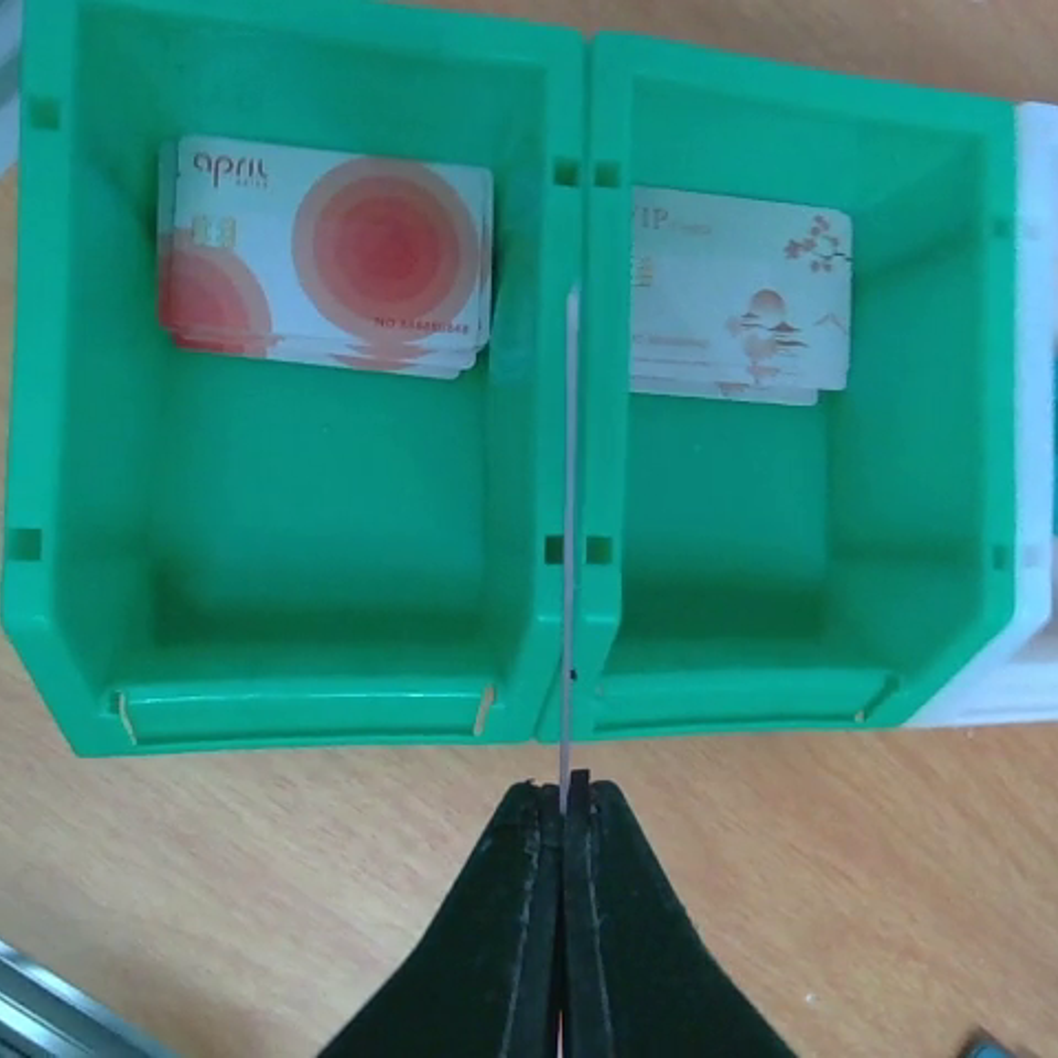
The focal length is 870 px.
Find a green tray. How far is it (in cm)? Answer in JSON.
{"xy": [263, 552], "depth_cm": 26.0}
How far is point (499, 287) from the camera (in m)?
0.25
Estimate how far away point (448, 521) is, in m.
0.27
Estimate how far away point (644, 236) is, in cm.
27.0
